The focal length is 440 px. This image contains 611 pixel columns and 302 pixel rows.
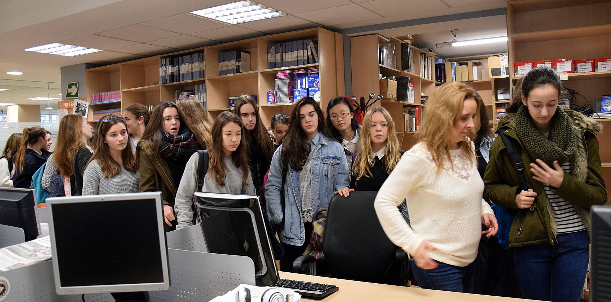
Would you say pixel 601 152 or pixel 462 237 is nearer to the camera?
pixel 462 237

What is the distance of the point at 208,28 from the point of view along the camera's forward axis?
525 centimetres

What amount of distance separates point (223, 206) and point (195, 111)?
1617 millimetres

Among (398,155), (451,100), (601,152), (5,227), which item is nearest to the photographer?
(451,100)

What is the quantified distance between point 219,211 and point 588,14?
4.24 meters

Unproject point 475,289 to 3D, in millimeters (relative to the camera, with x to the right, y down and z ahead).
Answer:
(904, 734, 2320)

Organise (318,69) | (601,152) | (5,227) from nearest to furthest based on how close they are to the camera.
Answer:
(5,227) → (601,152) → (318,69)

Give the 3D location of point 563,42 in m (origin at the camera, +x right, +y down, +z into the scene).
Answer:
(2.56, -1.07, 4.34)

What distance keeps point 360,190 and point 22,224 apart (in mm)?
1811

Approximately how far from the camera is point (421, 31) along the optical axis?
544cm

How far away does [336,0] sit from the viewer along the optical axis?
14.0 ft

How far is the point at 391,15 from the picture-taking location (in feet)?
16.0

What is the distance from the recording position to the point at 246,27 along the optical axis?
527cm

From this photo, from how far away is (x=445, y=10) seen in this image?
15.7 feet

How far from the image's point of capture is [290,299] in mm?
1597

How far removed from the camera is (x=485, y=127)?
2.87 meters

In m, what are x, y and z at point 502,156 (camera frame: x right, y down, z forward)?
(0.90, 0.02, 2.00)

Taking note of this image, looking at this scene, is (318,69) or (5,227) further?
(318,69)

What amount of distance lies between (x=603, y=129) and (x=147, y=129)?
4094mm

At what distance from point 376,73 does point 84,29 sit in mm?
3544

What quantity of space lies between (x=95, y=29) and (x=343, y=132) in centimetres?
364

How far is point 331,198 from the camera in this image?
8.19 ft

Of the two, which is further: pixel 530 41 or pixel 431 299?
pixel 530 41
